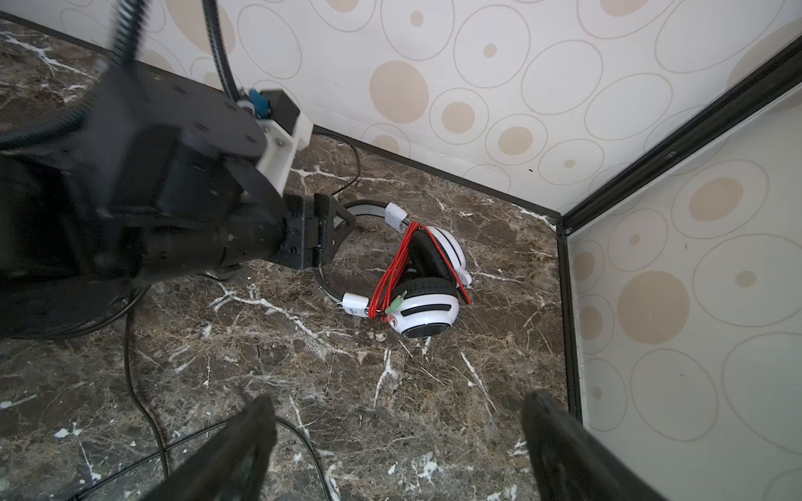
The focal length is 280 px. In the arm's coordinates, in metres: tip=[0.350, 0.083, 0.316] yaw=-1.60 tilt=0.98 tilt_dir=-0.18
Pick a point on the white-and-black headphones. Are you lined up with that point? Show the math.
White-and-black headphones: at (430, 289)
Spot straight below the gripper: (344, 407)
Error right in the picture ≈ 0.087 m
Error up in the picture ≈ 0.120 m
Picture right, in the arm's axes = (cos(yaw), sin(yaw)) = (cos(-1.60), sin(-1.60)) = (-0.029, -1.000)
Picture up, in the arm's axes = (-sin(yaw), cos(yaw)) = (1.000, -0.029)
Move = error right × picture right + error up × picture up = 0.087 × (-0.029, -1.000) + 0.120 × (1.000, -0.029) = (0.117, -0.090) m
Goal = tip + move = (0.350, 0.083) + (0.117, -0.090) = (0.467, -0.007) m
Length of the move = √(0.117² + (-0.090)²) = 0.148 m
Lined up (within 0.02 m)? 0.148 ≥ 0.02, so no
